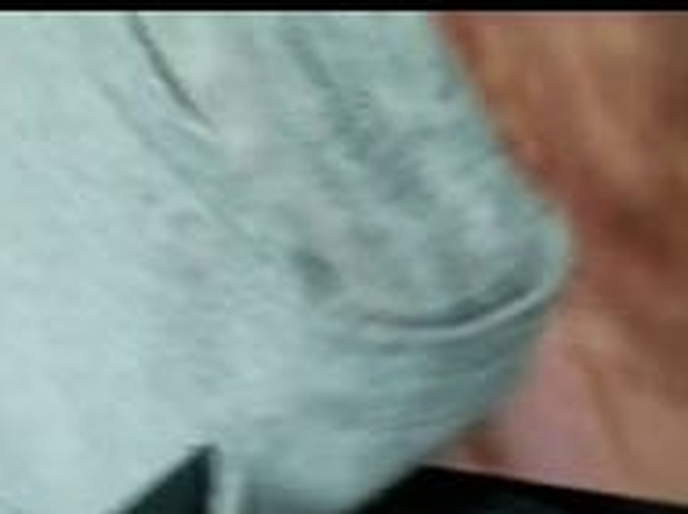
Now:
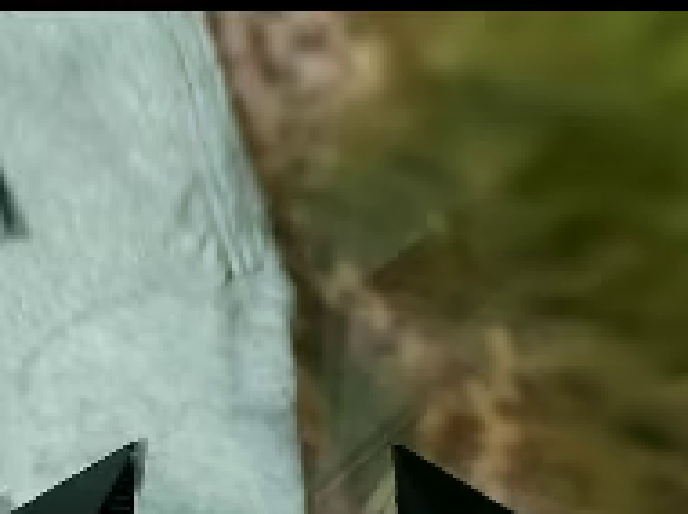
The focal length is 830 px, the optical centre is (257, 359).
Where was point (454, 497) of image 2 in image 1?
on the gripper
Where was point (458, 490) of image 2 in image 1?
on the gripper
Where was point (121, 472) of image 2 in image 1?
on the gripper
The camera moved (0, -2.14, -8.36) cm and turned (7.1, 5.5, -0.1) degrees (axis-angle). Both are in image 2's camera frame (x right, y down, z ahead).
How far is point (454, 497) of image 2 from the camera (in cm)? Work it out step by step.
Match in image 1: it moves with the camera, so can't triangulate
Depth by eye ≈ 14.0 cm
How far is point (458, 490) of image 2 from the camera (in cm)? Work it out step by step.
Match in image 1: it moves with the camera, so can't triangulate
Depth by eye ≈ 14.3 cm
